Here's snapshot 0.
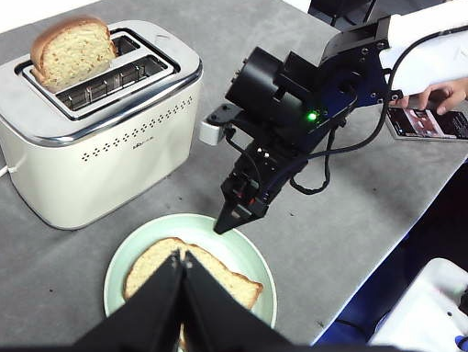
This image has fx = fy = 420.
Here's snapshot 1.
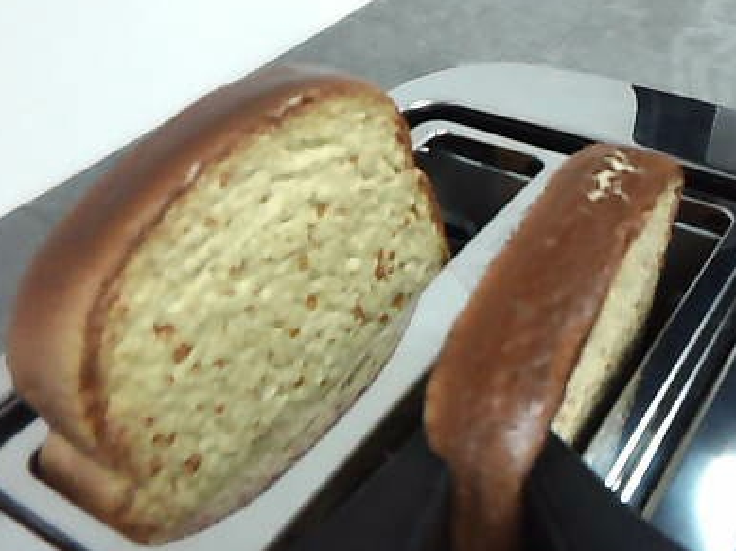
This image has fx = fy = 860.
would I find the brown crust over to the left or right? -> left
